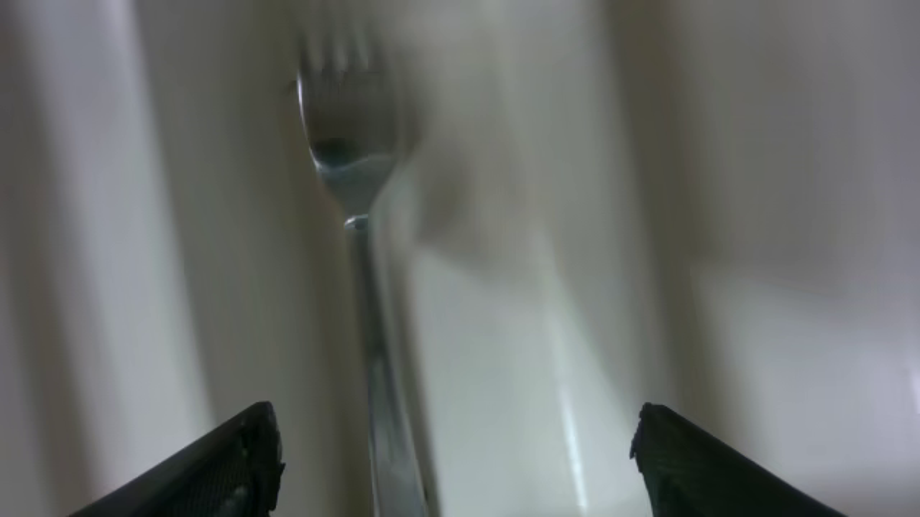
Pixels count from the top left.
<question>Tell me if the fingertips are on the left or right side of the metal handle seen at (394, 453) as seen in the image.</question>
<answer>right</answer>
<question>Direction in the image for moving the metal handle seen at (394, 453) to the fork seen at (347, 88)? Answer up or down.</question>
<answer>up</answer>
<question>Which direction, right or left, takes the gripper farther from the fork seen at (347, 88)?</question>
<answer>right</answer>
